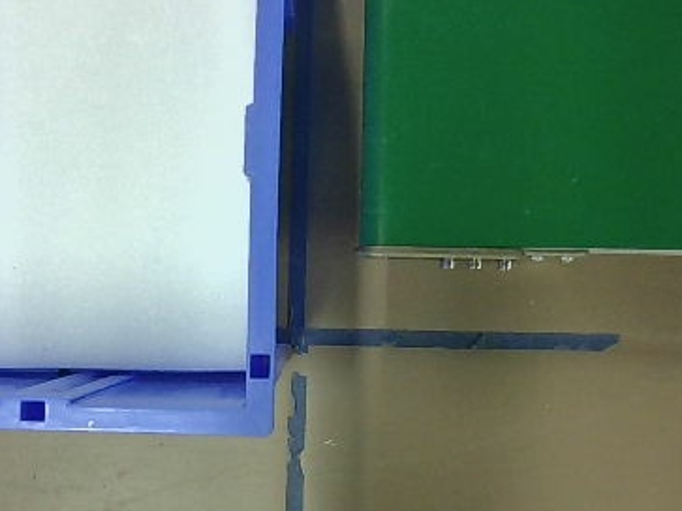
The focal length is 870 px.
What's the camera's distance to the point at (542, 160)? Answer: Roughly 17.1 in.
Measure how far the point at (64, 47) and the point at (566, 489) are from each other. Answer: Roughly 14.8 in.
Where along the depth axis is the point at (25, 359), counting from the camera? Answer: Roughly 18.4 in.
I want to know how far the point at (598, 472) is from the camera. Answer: Roughly 19.6 in.
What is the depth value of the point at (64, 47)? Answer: Roughly 19.0 in.
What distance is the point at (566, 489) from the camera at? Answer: Roughly 19.5 in.
